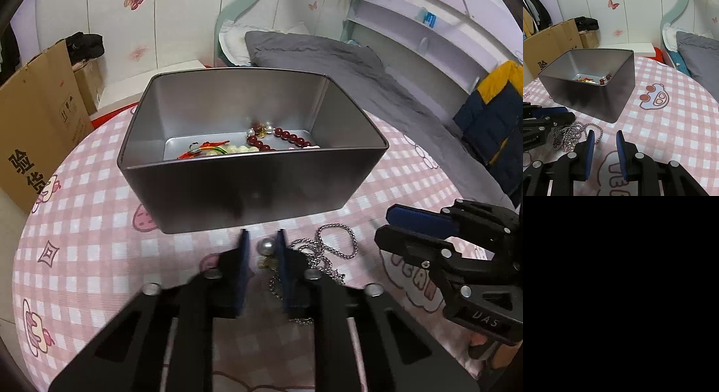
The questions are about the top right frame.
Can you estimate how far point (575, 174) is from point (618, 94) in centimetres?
It's about 10.4 cm.
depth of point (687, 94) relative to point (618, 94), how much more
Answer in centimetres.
Something like 4.1 cm.
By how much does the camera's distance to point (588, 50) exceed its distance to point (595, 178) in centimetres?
9.2 cm more distance.
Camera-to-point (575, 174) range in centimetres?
Estimated at 5.8 cm.
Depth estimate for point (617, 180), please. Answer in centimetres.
Roughly 10.3 cm.
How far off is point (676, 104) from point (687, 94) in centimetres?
It comes to 3.7 cm.
